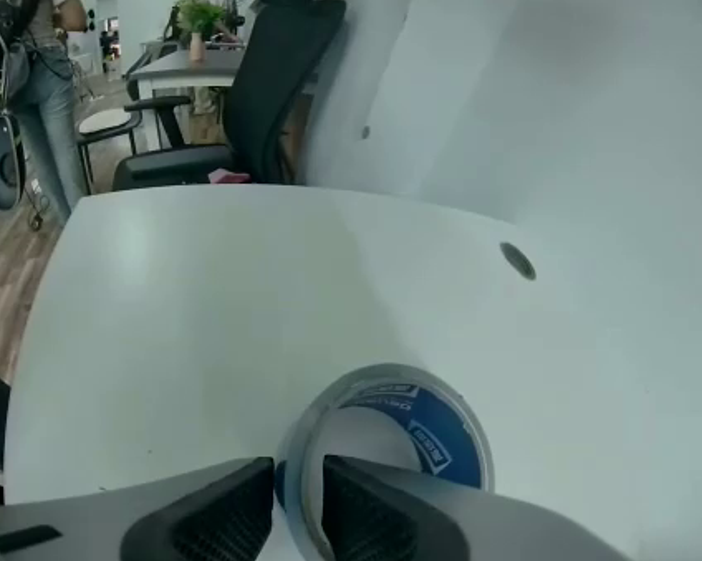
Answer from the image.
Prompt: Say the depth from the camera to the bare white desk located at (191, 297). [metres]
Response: It's roughly 0.148 m from the lens.

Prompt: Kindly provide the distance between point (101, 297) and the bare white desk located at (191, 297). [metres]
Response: About 0.068 m, straight-line.

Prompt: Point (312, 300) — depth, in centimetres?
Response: Somewhere near 18.0 cm.

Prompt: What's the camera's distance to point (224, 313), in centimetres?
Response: 15.0 cm from the camera.

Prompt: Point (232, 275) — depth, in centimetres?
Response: It's 17.0 cm away.

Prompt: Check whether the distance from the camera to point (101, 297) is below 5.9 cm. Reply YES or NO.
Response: NO.

